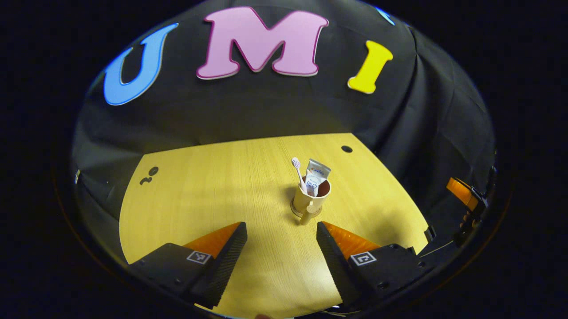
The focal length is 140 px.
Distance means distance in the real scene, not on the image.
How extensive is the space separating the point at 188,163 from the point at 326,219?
0.526 m

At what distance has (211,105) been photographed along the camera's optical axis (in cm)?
38.8

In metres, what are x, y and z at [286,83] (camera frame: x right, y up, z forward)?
(0.011, 0.289, 0.387)

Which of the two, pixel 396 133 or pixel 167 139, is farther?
pixel 396 133

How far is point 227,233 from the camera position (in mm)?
112

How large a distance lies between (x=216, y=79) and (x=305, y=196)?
43.1 centimetres

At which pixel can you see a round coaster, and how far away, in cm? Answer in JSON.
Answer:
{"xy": [296, 208], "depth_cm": 35.6}

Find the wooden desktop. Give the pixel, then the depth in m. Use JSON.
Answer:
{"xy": [213, 186], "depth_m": 0.399}

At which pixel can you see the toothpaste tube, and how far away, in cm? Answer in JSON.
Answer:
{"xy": [316, 173], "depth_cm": 28.9}

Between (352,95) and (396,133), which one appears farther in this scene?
(396,133)

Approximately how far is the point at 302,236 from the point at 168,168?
54.4 cm

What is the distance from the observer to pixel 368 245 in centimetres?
8.0

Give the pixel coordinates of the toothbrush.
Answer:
(297, 166)

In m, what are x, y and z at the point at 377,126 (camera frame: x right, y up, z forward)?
(0.539, 0.233, 0.660)

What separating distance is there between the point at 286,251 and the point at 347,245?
0.246 meters

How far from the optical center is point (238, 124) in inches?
19.45

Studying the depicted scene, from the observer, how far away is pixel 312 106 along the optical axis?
0.497 meters

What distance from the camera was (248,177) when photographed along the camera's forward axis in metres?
0.443

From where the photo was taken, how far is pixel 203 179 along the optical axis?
0.414 m

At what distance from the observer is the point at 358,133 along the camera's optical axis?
0.693m

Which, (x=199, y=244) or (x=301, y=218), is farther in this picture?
(x=301, y=218)
